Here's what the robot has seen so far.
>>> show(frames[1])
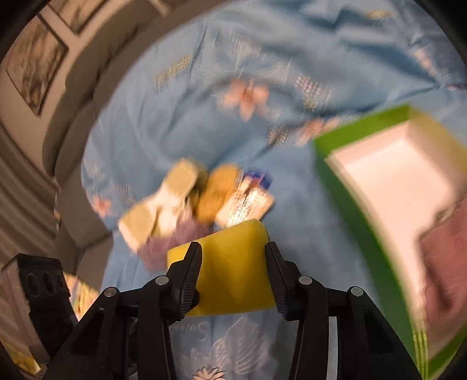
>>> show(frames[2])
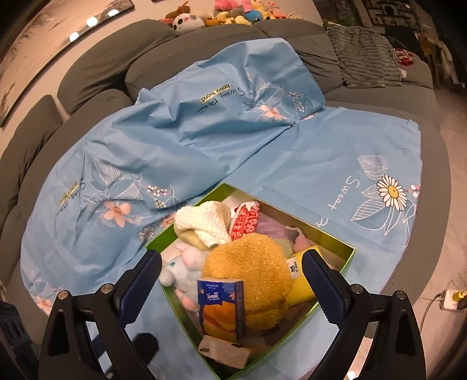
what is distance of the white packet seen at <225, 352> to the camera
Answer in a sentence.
From the viewpoint of this photo, the white packet seen at <225, 352> is 12.9 cm away.
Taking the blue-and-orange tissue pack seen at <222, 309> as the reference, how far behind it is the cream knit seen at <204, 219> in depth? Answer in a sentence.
The depth of the cream knit seen at <204, 219> exceeds that of the blue-and-orange tissue pack seen at <222, 309> by 8.2 cm.
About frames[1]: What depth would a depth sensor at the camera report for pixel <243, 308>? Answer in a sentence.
The camera is separated from pixel <243, 308> by 10.1 cm.
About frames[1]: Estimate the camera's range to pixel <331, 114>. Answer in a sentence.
The camera depth at pixel <331, 114> is 30.7 cm.
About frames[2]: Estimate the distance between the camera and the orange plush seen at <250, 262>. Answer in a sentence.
The range from the camera to the orange plush seen at <250, 262> is 19.6 cm.
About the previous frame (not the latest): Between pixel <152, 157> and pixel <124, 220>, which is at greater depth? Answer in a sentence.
Of pixel <152, 157> and pixel <124, 220>, the one farther from the camera is pixel <152, 157>.
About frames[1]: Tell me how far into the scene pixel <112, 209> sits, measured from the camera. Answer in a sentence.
In camera coordinates, pixel <112, 209> has a depth of 53.4 cm.
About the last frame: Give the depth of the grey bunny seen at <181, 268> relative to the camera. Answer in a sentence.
The picture puts the grey bunny seen at <181, 268> at a depth of 24.8 cm.
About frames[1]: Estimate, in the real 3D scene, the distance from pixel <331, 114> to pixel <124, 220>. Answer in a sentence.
Pixel <331, 114> and pixel <124, 220> are 46.1 cm apart.
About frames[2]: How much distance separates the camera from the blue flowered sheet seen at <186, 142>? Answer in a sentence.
The blue flowered sheet seen at <186, 142> lies at roughly 49.6 cm from the camera.
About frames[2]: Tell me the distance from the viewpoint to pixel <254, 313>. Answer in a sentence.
Pixel <254, 313> sits 16.8 cm from the camera.
